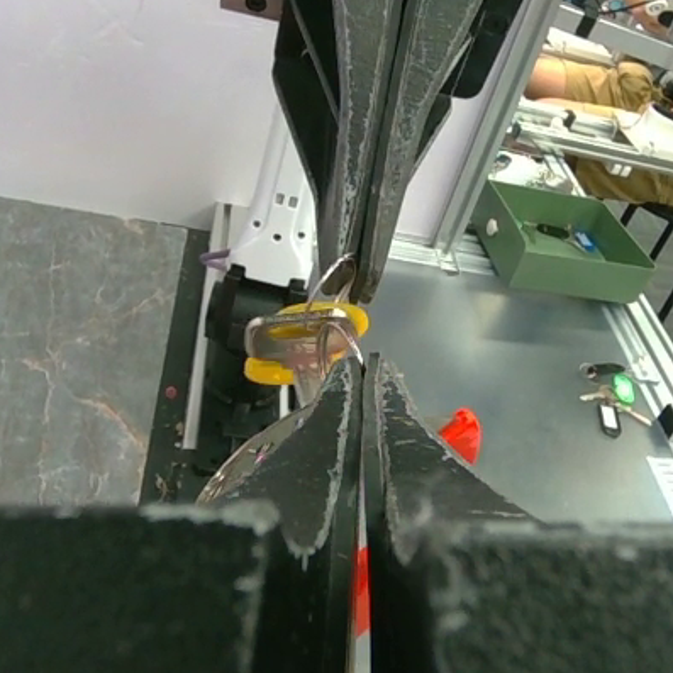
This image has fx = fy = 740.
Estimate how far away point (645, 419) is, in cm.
80.7
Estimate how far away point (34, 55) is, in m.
0.769
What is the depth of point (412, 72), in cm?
15.4
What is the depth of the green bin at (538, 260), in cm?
98.0
